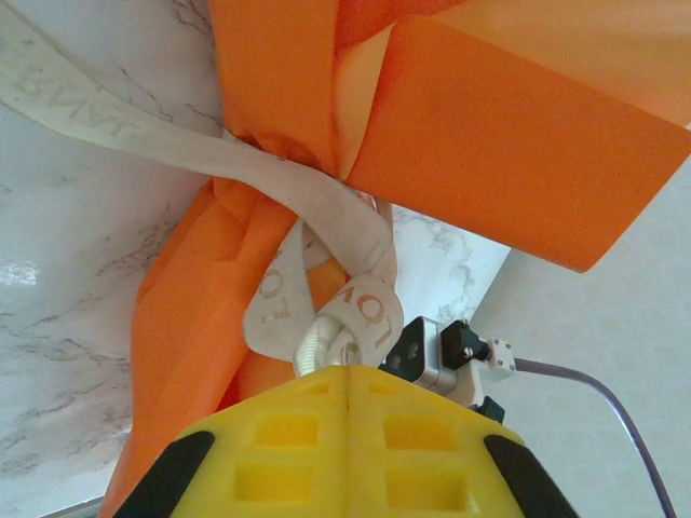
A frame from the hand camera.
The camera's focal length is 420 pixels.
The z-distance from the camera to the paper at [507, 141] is 12.2 cm.
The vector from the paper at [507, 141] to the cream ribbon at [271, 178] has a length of 7.4 cm.
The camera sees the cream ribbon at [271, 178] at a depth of 14.0 cm.
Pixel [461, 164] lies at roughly 13.1 cm from the camera.
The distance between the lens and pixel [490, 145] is 12.4 cm.
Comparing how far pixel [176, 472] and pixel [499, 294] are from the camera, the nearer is pixel [176, 472].
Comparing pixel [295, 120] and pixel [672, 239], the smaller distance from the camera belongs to pixel [295, 120].
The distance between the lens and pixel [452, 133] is 12.7 cm.
